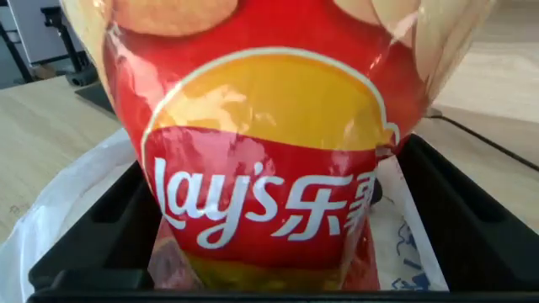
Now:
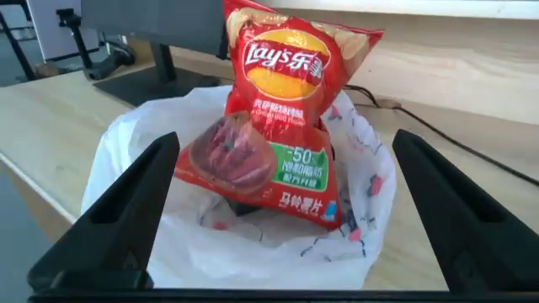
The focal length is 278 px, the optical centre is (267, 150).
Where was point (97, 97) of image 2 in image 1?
[78, 106]
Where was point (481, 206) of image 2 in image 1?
on the gripper
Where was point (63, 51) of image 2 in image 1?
[51, 53]
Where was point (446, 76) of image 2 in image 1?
[502, 77]
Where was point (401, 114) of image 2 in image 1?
[442, 123]
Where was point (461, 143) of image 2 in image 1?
[534, 164]
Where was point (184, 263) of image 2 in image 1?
out of view
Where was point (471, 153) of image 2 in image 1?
out of view
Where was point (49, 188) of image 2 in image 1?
out of view
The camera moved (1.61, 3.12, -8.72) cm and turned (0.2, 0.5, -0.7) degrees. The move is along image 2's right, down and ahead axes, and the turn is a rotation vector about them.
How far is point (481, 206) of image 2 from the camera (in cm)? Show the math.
Match in image 1: it moves with the camera, so can't triangulate
Estimated depth ≈ 8.2 cm
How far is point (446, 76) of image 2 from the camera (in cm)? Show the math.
Match in image 1: (502, 77)
Lens distortion: small
Corrected for the turn = (502, 77) rotated by (-0.2, -0.5, 0.7) degrees = (499, 81)
Disparity in x = 499 − 446 = 53 px
Pixels from centre = 499 − 267 = 232 px
Depth = (focal length × move right − pixels from centre × move ahead) / disparity = (278 × 1.61 − 232 × (-8.72)) / 53 = (447.58 − (-2023.04)) / 53 = 2470.62 / 53 = 46.6 cm
